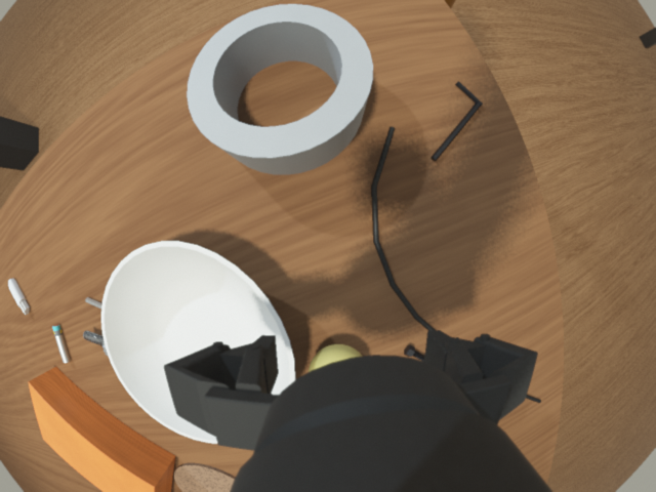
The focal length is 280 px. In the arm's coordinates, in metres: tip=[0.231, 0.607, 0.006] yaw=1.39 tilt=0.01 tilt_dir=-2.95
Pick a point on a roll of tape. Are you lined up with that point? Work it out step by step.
Roll of tape: at (268, 48)
Where the gripper would land: (345, 311)
Error right in the image ≈ -0.051 m
Error up in the image ≈ 0.187 m
Image right, in the arm's axes = (cos(yaw), sin(yaw)) = (cos(1.39), sin(1.39)) = (0.180, 0.984)
Image up, in the arm's axes = (-sin(yaw), cos(yaw)) = (-0.984, 0.180)
Move = error right * image right + error up * image up = -0.051 * (0.180, 0.984) + 0.187 * (-0.984, 0.180) = (-0.193, -0.017) m
New position = tip + move = (0.231, 0.607) + (-0.193, -0.017) = (0.038, 0.590) m
Length of the move = sqrt((-0.193)^2 + (-0.017)^2) = 0.194 m
Lined up (within 0.02 m)? 0.194 >= 0.02, so no
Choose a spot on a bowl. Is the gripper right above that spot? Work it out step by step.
Bowl: at (180, 320)
Where the gripper would land: (345, 311)
Error right in the image ≈ -0.126 m
Error up in the image ≈ -0.009 m
Image right, in the arm's axes = (cos(yaw), sin(yaw)) = (cos(1.39), sin(1.39)) = (0.180, 0.984)
Image up, in the arm's axes = (-sin(yaw), cos(yaw)) = (-0.984, 0.180)
Move = error right * image right + error up * image up = -0.126 * (0.180, 0.984) + (-0.009) * (-0.984, 0.180) = (-0.014, -0.126) m
New position = tip + move = (0.231, 0.607) + (-0.014, -0.126) = (0.217, 0.481) m
Length of the move = sqrt((-0.014)^2 + (-0.126)^2) = 0.127 m
Lined up (within 0.02 m)? 0.127 >= 0.02, so no
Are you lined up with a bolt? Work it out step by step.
Bolt: at (414, 353)
Where the gripper would land: (345, 311)
Error right in the image ≈ 0.051 m
Error up in the image ≈ -0.032 m
Image right, in the arm's axes = (cos(yaw), sin(yaw)) = (cos(1.39), sin(1.39)) = (0.180, 0.984)
Image up, in the arm's axes = (-sin(yaw), cos(yaw)) = (-0.984, 0.180)
Move = error right * image right + error up * image up = 0.051 * (0.180, 0.984) + (-0.032) * (-0.984, 0.180) = (0.041, 0.044) m
New position = tip + move = (0.231, 0.607) + (0.041, 0.044) = (0.272, 0.651) m
Length of the move = sqrt(0.041^2 + 0.044^2) = 0.060 m
Lined up (within 0.02 m)? 0.060 >= 0.02, so no
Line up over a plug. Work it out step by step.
Plug: at (23, 297)
Where the gripper would land: (345, 311)
Error right in the image ≈ -0.401 m
Error up in the image ≈ -0.013 m, after correcting for the viewing angle (in raw pixels, the point is above the landing spot)
Image right, in the arm's axes = (cos(yaw), sin(yaw)) = (cos(1.39), sin(1.39)) = (0.180, 0.984)
Image up, in the arm's axes = (-sin(yaw), cos(yaw)) = (-0.984, 0.180)
Move = error right * image right + error up * image up = -0.401 * (0.180, 0.984) + (-0.013) * (-0.984, 0.180) = (-0.059, -0.397) m
New position = tip + move = (0.231, 0.607) + (-0.059, -0.397) = (0.172, 0.210) m
Length of the move = sqrt((-0.059)^2 + (-0.397)^2) = 0.401 m
Lined up already (within 0.02 m)? 0.401 >= 0.02, so no
